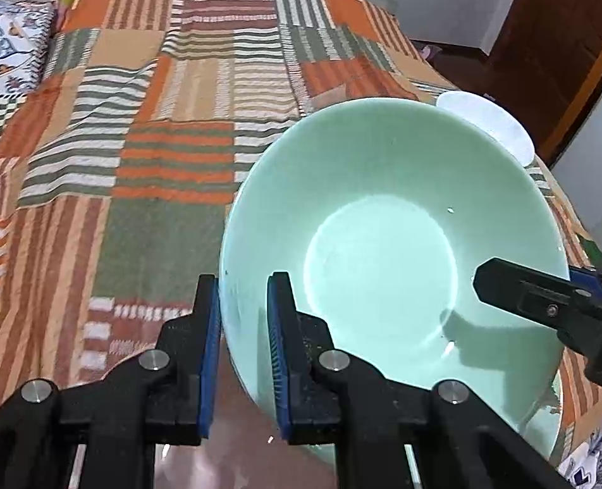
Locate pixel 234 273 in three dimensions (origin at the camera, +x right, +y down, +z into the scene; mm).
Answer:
(-21, 9, 123)

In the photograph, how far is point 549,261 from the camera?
0.150 meters

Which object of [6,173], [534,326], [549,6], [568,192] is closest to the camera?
[534,326]

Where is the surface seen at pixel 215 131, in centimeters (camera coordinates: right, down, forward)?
(-9.1, -12.2, 40.1)

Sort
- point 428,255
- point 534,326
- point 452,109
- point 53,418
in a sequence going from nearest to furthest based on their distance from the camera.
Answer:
point 53,418, point 534,326, point 428,255, point 452,109

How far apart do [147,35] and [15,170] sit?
13.72 inches

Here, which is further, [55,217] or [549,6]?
[549,6]

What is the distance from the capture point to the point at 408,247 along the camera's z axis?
0.573 ft

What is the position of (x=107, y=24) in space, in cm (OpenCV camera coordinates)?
(-33.6, -38.1, 54.1)

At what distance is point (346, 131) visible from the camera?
15.1cm

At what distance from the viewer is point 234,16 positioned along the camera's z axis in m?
0.605

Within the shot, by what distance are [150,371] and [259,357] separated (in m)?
0.049

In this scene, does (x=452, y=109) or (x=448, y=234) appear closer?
(x=448, y=234)

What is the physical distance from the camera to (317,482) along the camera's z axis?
0.235 metres

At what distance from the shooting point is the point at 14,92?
1.477ft

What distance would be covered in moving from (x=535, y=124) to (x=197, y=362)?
2379 mm

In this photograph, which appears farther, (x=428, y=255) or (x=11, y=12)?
(x=11, y=12)

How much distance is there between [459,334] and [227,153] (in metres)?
0.299

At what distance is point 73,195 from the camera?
0.318 metres

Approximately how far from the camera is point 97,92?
0.458 metres

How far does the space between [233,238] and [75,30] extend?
0.657 meters

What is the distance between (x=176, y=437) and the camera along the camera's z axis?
2.67 inches

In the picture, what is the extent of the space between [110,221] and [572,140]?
63.00 inches
